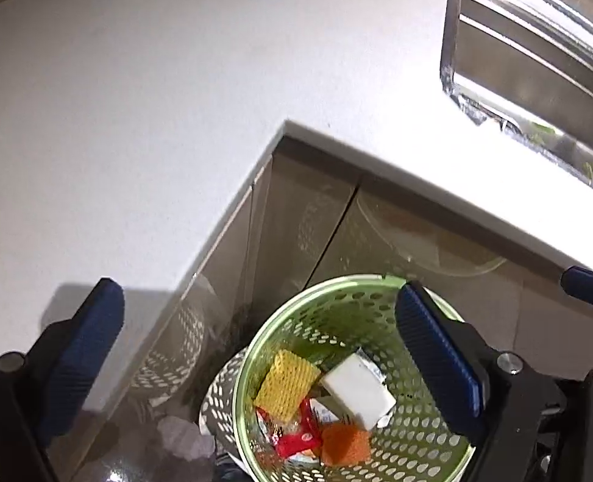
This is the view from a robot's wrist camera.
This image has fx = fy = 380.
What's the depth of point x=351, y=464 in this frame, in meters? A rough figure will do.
0.48 meters
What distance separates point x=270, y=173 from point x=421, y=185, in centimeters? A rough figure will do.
14 centimeters
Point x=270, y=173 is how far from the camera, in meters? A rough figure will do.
0.34 meters
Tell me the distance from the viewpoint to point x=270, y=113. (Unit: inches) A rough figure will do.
11 inches
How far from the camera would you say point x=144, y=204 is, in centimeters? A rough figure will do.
22 centimeters
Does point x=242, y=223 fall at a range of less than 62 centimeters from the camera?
yes
